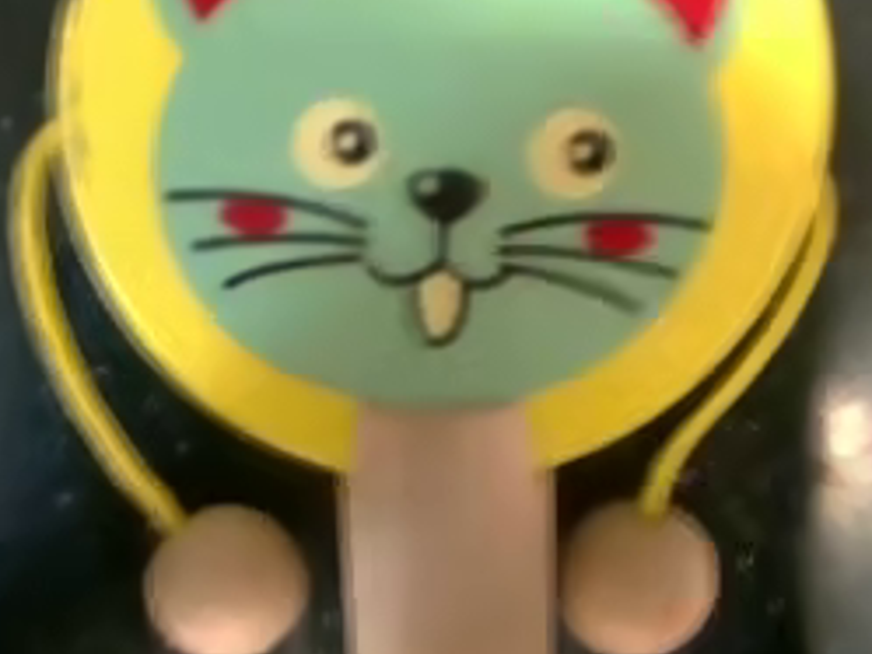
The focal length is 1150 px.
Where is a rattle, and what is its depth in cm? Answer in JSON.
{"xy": [436, 138], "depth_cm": 6.8}
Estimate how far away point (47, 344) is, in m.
0.089
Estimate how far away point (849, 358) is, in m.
0.089
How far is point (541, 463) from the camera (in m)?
0.077
